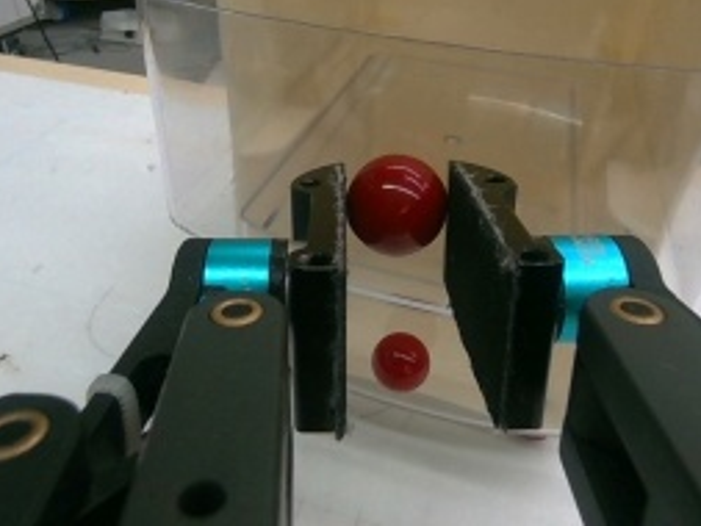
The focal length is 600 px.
Looking through the camera, the smaller red ball is about 6.9 inches away.
Width-wise, the smaller red ball comes in at 0.6 inches.
